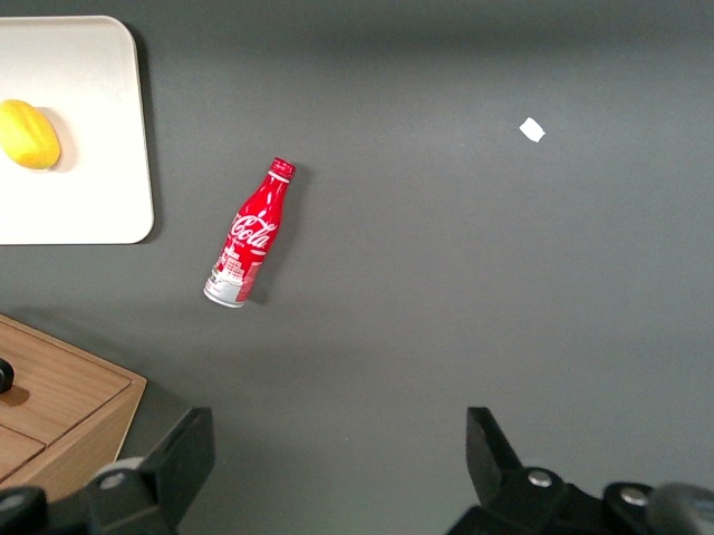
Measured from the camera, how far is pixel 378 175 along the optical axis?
1.750 feet

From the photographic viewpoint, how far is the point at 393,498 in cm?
61.1

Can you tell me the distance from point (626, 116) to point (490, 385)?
0.377 metres

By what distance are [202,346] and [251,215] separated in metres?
0.204

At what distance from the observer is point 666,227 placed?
536 millimetres

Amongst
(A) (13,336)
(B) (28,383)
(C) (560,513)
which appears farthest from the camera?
(A) (13,336)

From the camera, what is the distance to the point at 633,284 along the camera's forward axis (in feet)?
1.804

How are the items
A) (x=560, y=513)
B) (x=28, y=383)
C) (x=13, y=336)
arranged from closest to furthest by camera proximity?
(x=560, y=513) → (x=28, y=383) → (x=13, y=336)

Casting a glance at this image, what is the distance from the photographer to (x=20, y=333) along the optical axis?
558mm

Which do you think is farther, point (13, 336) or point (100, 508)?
point (13, 336)

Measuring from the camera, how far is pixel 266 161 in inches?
21.00

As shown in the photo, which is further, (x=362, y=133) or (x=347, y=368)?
(x=347, y=368)

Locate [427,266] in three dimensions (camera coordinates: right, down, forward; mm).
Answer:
(84, -1, 552)

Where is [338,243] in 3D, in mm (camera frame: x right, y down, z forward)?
(-30, -31, 550)

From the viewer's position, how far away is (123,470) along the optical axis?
0.335 feet

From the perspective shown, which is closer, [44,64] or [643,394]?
[44,64]

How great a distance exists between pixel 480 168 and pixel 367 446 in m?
0.402

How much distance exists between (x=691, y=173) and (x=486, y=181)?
0.824 ft

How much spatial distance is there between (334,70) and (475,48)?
0.170 meters

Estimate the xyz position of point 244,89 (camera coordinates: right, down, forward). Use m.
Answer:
(-0.142, -0.217, 0.519)

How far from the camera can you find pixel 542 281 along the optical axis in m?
0.552

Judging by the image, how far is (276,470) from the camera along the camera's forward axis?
23.93 inches

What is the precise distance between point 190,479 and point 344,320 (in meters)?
0.446
